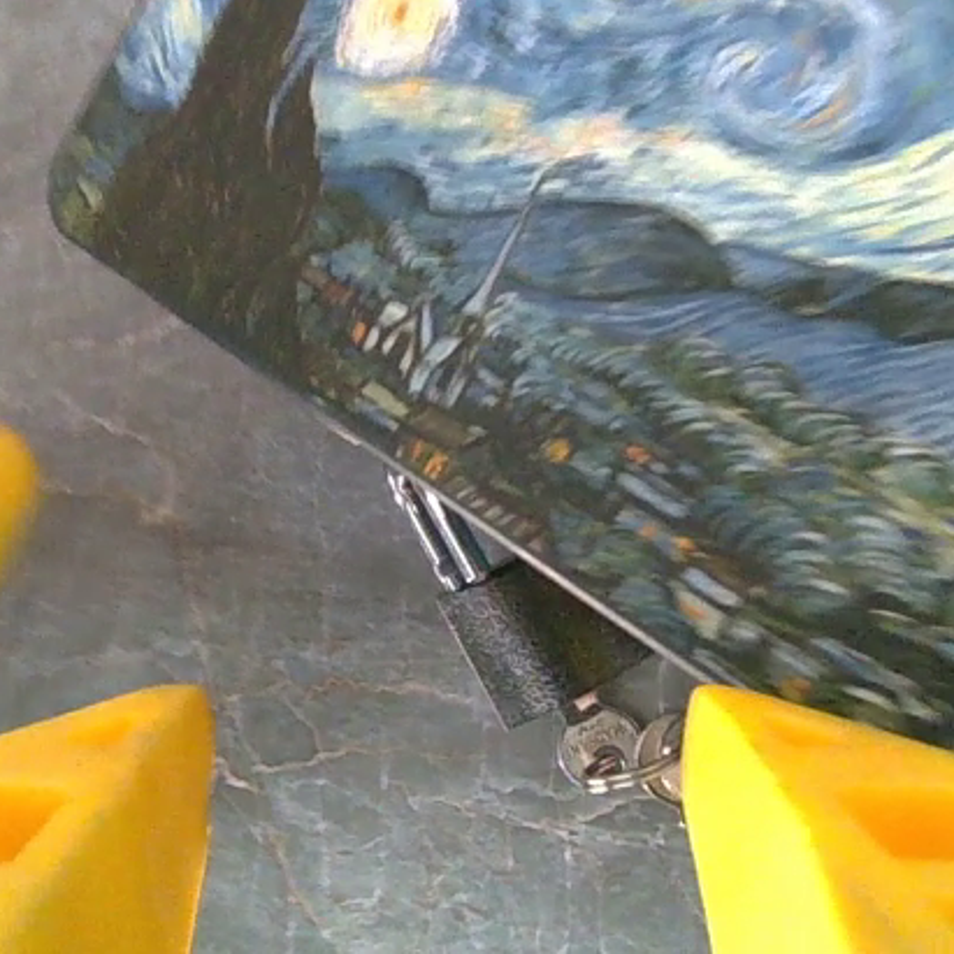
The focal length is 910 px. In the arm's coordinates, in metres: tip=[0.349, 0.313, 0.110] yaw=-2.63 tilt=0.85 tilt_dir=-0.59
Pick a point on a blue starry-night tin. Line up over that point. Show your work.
Blue starry-night tin: pixel (718, 189)
Where the gripper would land: (671, 696)
Offset right in the picture ≈ 0.029 m
Offset up in the picture ≈ 0.063 m
Picture right, in the arm's axes = (cos(yaw), sin(yaw)) = (cos(-2.63), sin(-2.63)) = (-0.872, -0.490)
Picture up, in the arm's axes = (-sin(yaw), cos(yaw)) = (0.490, -0.872)
Move = offset right × picture right + offset up × picture up = 0.029 × (-0.872, -0.490) + 0.063 × (0.490, -0.872) = (0.006, -0.069) m
New position = tip + move = (0.349, 0.313) + (0.006, -0.069) = (0.355, 0.244) m
Length of the move = √(0.006² + (-0.069)²) = 0.069 m
Lined up already (within 0.02 m)? 0.069 ≥ 0.02, so no
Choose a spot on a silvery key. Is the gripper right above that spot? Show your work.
Silvery key: pixel (606, 741)
Where the gripper would land: (671, 696)
Offset right in the picture ≈ -0.013 m
Offset up in the picture ≈ -0.009 m
Picture right, in the arm's axes = (cos(yaw), sin(yaw)) = (cos(-2.63), sin(-2.63)) = (-0.872, -0.490)
Picture up, in the arm's axes = (-sin(yaw), cos(yaw)) = (0.490, -0.872)
Move = offset right × picture right + offset up × picture up = -0.013 × (-0.872, -0.490) + (-0.009) × (0.490, -0.872) = (0.007, 0.014) m
New position = tip + move = (0.349, 0.313) + (0.007, 0.014) = (0.356, 0.327) m
Length of the move = √(0.007² + 0.014²) = 0.016 m
Lined up (within 0.02 m)? 0.016 < 0.02, so yes
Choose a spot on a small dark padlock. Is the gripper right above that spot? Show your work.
Small dark padlock: pixel (509, 644)
Where the gripper would land: (671, 696)
Offset right in the picture ≈ -0.028 m
Offset up in the picture ≈ 0.010 m
Picture right, in the arm's axes = (cos(yaw), sin(yaw)) = (cos(-2.63), sin(-2.63)) = (-0.872, -0.490)
Picture up, in the arm's axes = (-sin(yaw), cos(yaw)) = (0.490, -0.872)
Move = offset right × picture right + offset up × picture up = -0.028 × (-0.872, -0.490) + 0.010 × (0.490, -0.872) = (0.029, 0.005) m
New position = tip + move = (0.349, 0.313) + (0.029, 0.005) = (0.378, 0.318) m
Length of the move = √(0.029² + 0.005²) = 0.029 m
Lined up (within 0.02 m)? 0.029 ≥ 0.02, so no
